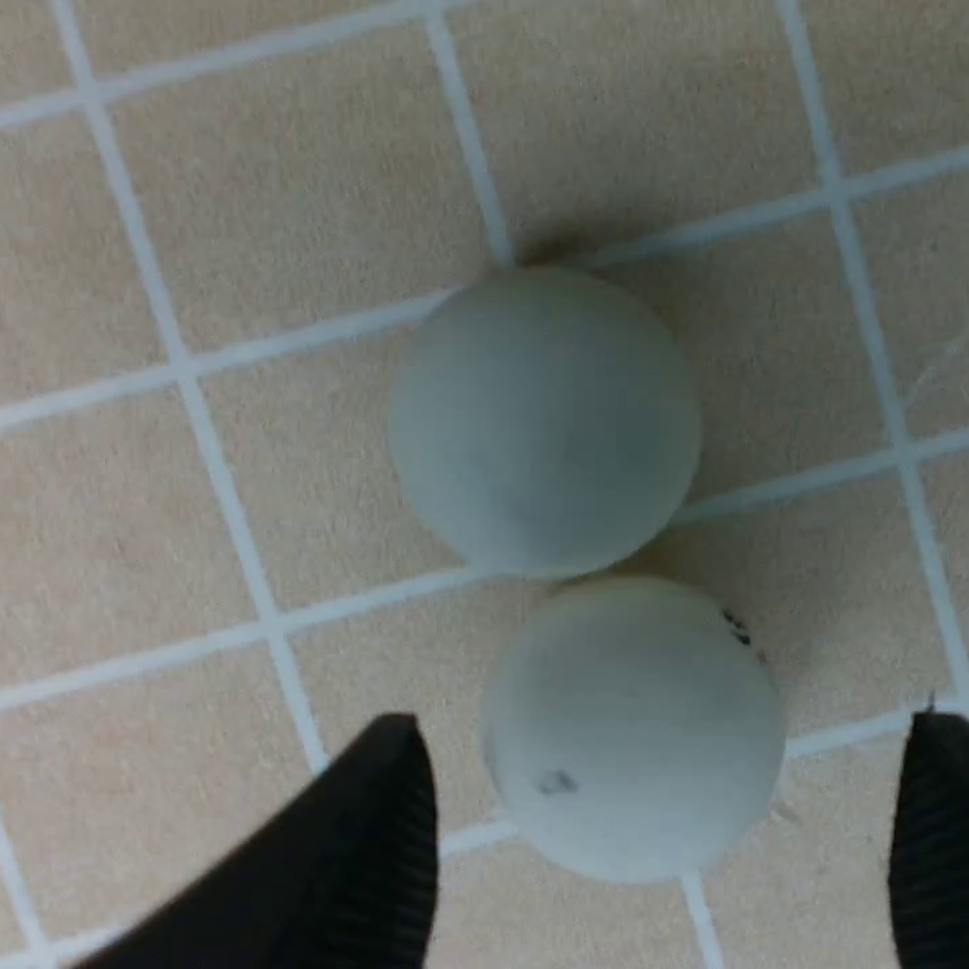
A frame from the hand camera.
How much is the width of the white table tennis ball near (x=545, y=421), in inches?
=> 1.5 inches
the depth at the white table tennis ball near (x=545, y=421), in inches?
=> 5.5 inches
